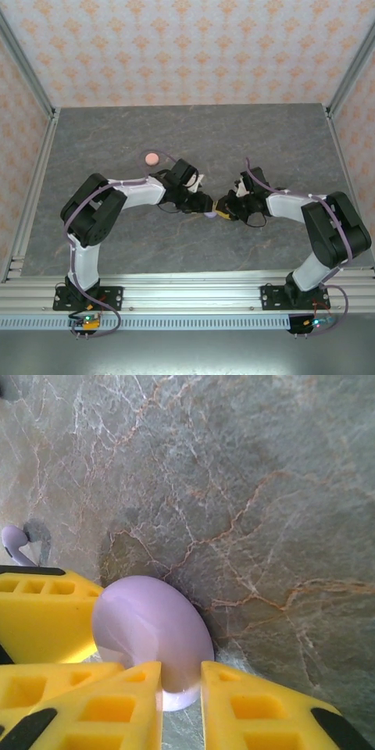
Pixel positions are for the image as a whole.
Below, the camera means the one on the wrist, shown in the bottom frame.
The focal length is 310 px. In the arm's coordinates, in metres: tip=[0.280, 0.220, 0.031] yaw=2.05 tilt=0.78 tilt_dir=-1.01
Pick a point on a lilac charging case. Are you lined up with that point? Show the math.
Lilac charging case: pixel (152, 629)
Where the gripper would land, going straight down: (184, 674)
Gap right in the image ≈ -0.010 m
Gap up in the image ≈ 0.014 m
Image right, in the arm's axes = (cos(yaw), sin(yaw)) = (cos(2.05), sin(2.05)) = (-0.461, 0.887)
Image up, in the arm's axes = (-sin(yaw), cos(yaw)) = (-0.887, -0.461)
Move = gap right * image right + gap up * image up = -0.010 * (-0.461, 0.887) + 0.014 * (-0.887, -0.461) = (-0.008, -0.015) m
Goal = tip + move = (0.280, 0.220) + (-0.008, -0.015) = (0.272, 0.205) m
Distance to move = sqrt((-0.008)^2 + (-0.015)^2) = 0.017 m
Lined up (within 0.02 m)? 0.017 < 0.02, so yes
